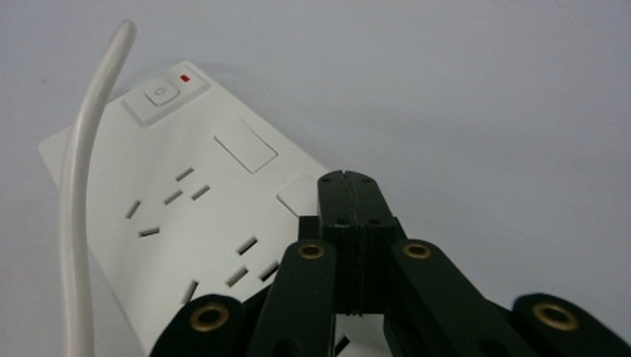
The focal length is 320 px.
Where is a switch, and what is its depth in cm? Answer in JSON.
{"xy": [161, 92], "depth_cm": 16.0}
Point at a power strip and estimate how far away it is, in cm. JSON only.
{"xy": [203, 192], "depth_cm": 12.8}
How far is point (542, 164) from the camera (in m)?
0.15
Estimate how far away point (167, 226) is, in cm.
11.9
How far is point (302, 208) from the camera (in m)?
0.12
